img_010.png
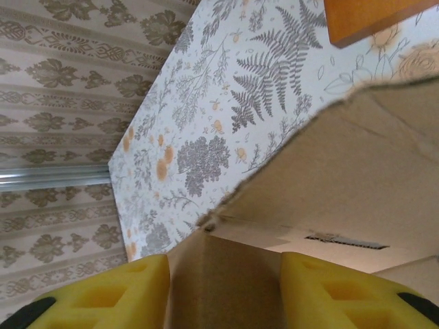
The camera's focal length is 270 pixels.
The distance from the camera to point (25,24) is 0.351 m.
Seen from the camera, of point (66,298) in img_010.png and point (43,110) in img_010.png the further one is point (43,110) in img_010.png.
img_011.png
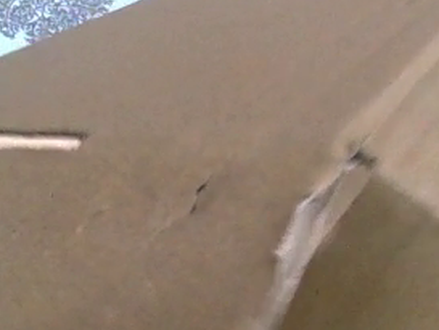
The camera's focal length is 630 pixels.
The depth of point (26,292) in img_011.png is 0.090 m.
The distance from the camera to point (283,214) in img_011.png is 0.084 m.
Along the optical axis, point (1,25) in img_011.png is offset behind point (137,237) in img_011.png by 0.212 m.
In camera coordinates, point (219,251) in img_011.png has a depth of 0.085 m.
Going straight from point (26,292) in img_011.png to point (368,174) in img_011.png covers 0.052 m.
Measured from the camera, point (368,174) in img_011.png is 0.086 m away.
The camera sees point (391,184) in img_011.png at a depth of 0.085 m.
